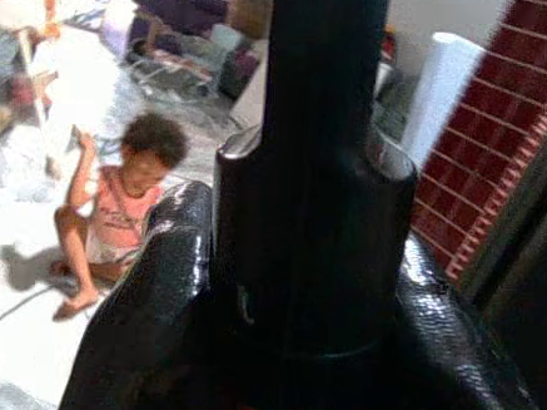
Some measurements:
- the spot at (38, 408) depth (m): 1.08
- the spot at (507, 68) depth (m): 0.92
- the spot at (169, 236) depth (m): 0.07
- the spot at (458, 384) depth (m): 0.06
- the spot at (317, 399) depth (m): 0.06
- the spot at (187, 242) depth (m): 0.07
